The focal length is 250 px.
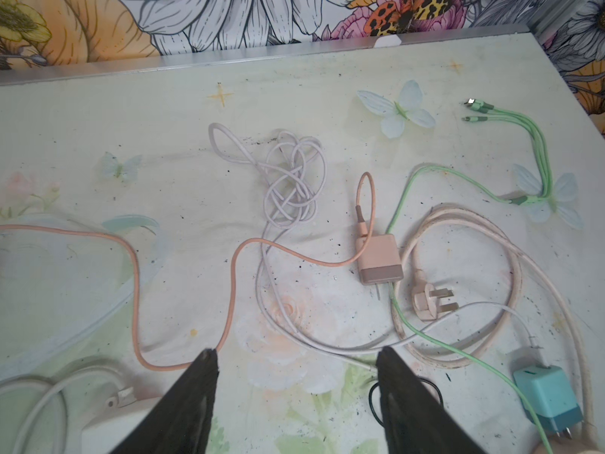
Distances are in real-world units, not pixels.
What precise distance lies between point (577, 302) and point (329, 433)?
0.336 metres

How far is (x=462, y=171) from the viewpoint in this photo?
0.352 meters

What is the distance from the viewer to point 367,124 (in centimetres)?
35.2

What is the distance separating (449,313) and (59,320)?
1.211ft

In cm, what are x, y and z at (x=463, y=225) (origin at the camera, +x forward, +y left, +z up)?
(31.7, -19.8, 0.3)

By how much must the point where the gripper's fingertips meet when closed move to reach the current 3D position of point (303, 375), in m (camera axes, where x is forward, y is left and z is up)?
(0.156, -0.003, -0.086)

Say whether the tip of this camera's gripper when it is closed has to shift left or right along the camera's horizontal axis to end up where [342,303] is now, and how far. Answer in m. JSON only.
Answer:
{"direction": "right", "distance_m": 0.045}

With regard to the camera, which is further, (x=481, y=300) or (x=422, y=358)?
(x=481, y=300)

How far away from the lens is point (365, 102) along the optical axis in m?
0.363

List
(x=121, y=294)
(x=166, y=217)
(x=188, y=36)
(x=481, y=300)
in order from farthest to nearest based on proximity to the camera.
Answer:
(x=188, y=36) → (x=481, y=300) → (x=166, y=217) → (x=121, y=294)

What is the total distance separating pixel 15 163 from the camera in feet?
0.871

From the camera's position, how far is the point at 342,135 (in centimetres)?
34.0

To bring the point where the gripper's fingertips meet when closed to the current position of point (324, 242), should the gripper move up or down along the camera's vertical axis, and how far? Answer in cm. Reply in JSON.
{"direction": "up", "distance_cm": 3.2}

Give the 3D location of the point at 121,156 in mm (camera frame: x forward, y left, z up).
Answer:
(285, 207, 75)

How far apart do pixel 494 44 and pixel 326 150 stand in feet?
1.278

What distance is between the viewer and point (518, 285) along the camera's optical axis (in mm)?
305

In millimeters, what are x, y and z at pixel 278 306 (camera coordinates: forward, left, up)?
(266, 25, -76)

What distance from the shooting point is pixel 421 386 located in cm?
7.5

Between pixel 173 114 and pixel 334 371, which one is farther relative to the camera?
pixel 173 114

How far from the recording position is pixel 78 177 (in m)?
0.271

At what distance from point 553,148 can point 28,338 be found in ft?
2.233

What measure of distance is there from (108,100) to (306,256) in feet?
0.976

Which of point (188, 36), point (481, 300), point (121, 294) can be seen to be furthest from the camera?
point (188, 36)

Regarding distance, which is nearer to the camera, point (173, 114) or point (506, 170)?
point (173, 114)

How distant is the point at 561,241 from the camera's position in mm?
343

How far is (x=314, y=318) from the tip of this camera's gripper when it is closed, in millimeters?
178

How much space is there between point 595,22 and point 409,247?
55.2 cm
